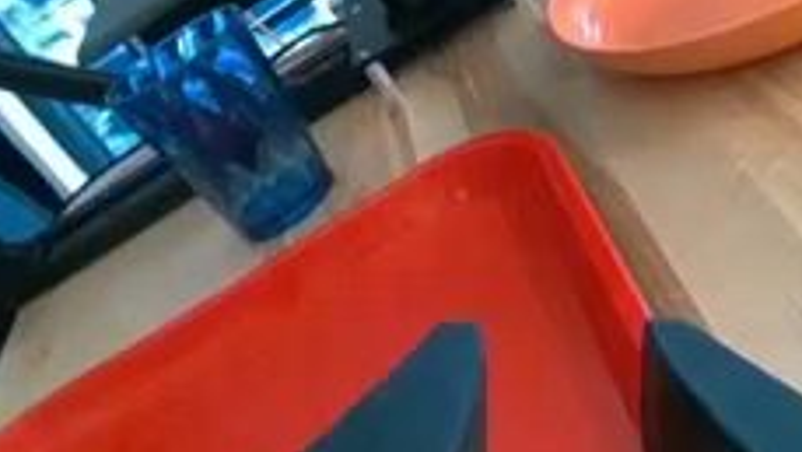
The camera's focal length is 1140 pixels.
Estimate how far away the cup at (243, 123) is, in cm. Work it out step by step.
Real size: about 7.0 cm
Opposite edges: (175, 166), (288, 96)
Size in pixels = sqrt((288 - 175)^2 + (166 - 96)^2) = 133 px
Distance = focal length * real size / size in pixels = 1140 * 7.0 / 133 = 60.0 cm
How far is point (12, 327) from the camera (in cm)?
77.5
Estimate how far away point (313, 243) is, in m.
0.561
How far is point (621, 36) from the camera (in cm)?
59.2
